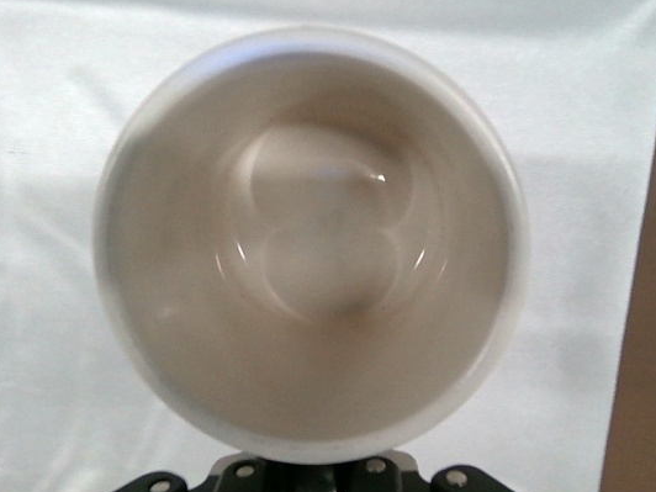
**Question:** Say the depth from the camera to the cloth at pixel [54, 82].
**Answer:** 294 mm

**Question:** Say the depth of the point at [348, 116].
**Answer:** 156 mm

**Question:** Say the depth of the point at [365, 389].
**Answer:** 131 mm

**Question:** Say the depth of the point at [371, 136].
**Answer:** 160 mm

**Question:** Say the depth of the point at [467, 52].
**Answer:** 273 mm

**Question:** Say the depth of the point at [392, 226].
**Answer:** 168 mm

